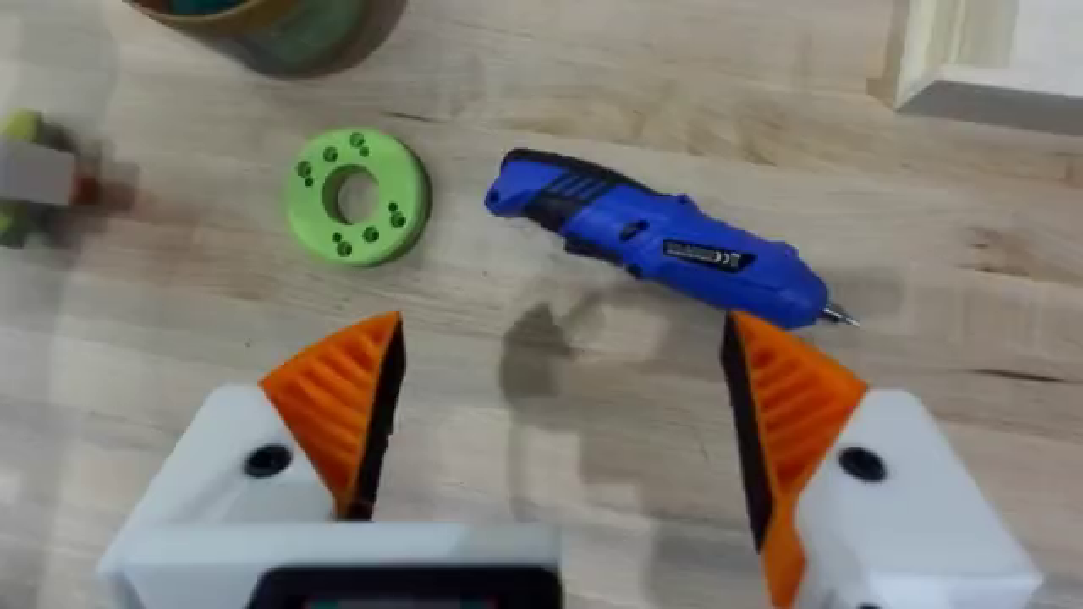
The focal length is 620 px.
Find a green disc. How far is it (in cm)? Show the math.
Position in the image: (344, 153)
Opposite edges: (286, 197), (428, 197)
Size in the image = 428 - 286 = 142 px
Physical size ≈ 9.0 cm
Distance = focal length * physical size / size in the image = 620 * 9.0 / 142 = 39.3 cm
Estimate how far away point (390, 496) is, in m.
0.398
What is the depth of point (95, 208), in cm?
42.3
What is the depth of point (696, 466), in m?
0.380
